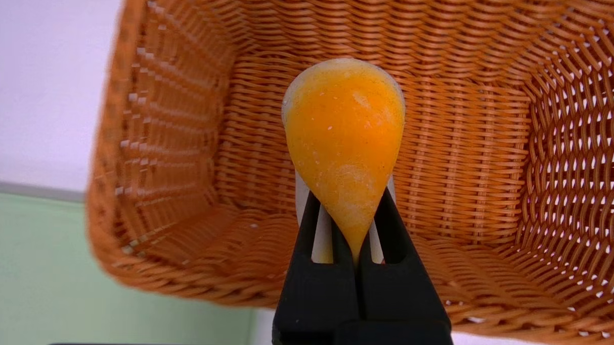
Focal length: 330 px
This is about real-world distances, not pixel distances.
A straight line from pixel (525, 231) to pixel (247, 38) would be 25.2 centimetres long.
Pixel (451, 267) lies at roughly 20.0 centimetres from the camera.
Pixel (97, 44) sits 27.8 centimetres from the camera.
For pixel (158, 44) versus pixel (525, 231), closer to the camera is pixel (158, 44).
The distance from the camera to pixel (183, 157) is 22.5 centimetres.
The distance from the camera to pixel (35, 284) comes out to 25.1 centimetres.
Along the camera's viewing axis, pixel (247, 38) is 25.1 centimetres out.
